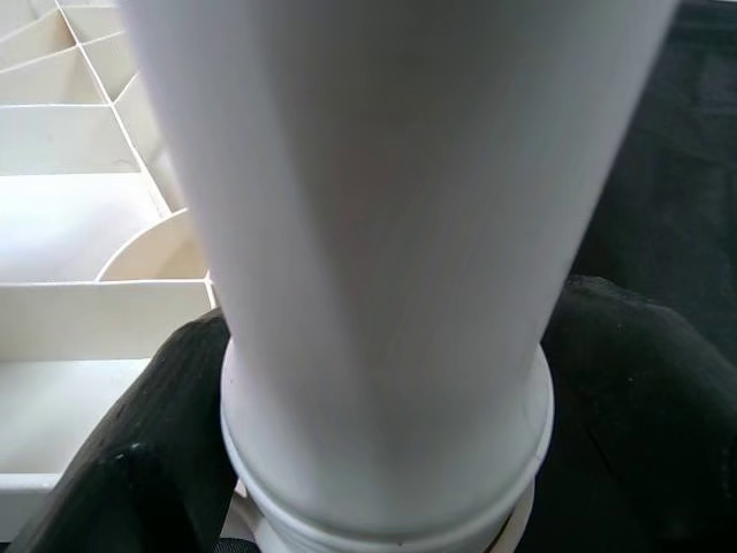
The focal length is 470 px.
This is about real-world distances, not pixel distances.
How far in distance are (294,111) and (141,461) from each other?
0.045 metres

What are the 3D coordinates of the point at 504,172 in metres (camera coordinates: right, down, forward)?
(0.013, -0.009, 0.043)

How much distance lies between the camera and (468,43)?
3.7 centimetres

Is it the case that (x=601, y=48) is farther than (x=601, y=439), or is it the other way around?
(x=601, y=439)

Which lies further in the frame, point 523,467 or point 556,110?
point 523,467

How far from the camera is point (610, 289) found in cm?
7.2

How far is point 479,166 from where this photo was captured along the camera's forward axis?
42 millimetres

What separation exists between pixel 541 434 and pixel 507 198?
3.7 centimetres

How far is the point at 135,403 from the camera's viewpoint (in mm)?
60

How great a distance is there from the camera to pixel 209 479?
6.2cm

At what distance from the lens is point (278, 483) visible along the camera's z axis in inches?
2.36

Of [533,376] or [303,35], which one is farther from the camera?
[533,376]

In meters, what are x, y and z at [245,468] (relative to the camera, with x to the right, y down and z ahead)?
(-0.017, 0.027, 0.063)

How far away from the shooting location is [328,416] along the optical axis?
0.053 m

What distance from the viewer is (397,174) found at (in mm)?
43

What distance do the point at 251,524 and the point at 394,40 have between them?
0.073 m

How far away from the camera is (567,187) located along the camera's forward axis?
46 mm

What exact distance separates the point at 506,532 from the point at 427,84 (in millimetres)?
63

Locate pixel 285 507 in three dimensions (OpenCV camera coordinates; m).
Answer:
(-0.011, 0.031, 0.060)
